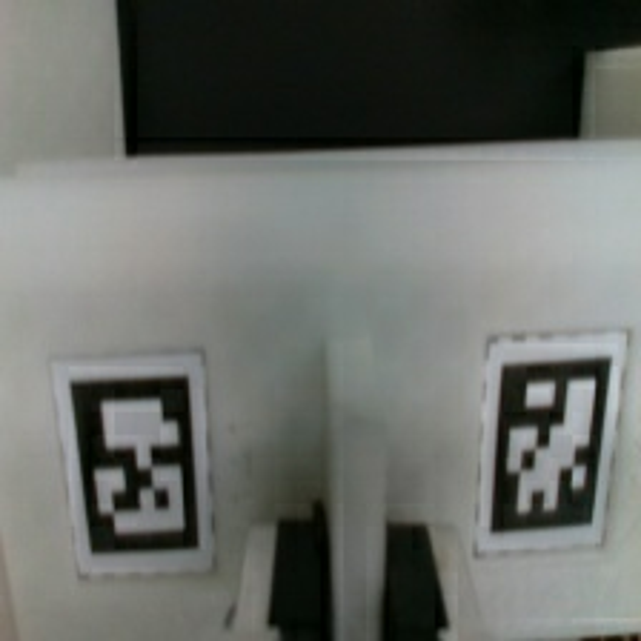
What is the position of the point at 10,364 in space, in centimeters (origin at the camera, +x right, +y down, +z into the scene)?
(-7.6, 0.7, 10.9)

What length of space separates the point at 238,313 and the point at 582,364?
0.09 meters

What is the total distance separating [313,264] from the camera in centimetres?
10.7

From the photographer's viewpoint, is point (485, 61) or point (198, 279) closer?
point (198, 279)

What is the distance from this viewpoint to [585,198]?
0.11 metres

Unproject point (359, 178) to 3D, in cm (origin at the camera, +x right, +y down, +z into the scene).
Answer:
(0.8, -1.8, 10.4)

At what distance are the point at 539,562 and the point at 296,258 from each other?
7.9 centimetres

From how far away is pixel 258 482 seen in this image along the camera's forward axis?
0.12m

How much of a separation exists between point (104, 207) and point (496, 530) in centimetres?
10.6

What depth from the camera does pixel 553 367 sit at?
112mm

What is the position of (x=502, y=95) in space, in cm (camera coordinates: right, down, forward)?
(5.4, -3.8, 13.9)

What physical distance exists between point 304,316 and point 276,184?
0.062 feet

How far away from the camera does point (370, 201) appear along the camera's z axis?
0.345ft

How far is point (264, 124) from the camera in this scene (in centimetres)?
13.6

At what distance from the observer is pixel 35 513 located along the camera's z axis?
115 mm

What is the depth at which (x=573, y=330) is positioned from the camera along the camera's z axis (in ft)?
0.36

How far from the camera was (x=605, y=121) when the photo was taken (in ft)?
0.46

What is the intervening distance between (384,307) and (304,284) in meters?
0.02

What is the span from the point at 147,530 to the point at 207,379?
0.093 feet

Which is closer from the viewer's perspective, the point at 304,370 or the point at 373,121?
the point at 304,370
